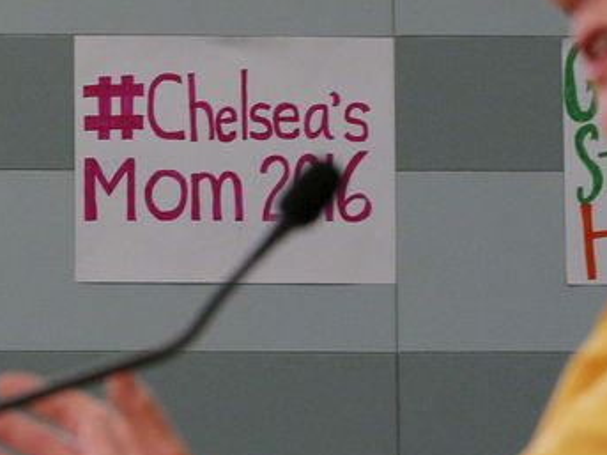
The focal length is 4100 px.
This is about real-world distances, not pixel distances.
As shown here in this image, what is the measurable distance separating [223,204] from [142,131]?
18cm

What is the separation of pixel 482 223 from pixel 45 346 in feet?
2.55

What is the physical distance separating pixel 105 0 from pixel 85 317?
0.54 metres

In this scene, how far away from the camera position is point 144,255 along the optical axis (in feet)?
22.7

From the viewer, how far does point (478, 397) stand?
6.95m

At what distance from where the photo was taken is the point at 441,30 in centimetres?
701

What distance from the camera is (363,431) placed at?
6920mm

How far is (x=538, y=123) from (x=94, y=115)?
76cm

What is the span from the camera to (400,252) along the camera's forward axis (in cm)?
696

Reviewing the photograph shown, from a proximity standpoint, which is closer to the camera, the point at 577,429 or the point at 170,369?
the point at 577,429

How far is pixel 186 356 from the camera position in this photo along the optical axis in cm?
688

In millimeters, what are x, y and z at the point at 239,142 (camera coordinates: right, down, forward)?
(-108, -144, 6955)

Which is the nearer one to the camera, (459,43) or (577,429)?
(577,429)

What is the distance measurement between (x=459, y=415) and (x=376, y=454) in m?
0.16

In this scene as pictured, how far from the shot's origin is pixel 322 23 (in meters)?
7.00

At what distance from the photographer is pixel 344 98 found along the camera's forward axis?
699 cm

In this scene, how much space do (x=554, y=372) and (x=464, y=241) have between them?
0.27 m

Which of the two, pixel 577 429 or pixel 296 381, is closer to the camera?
pixel 577 429

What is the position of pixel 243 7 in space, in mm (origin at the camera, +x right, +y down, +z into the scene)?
(-102, -373, 6981)

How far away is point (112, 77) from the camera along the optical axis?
273 inches

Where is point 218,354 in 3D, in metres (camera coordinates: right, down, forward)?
(-0.14, 0.21, 6.90)
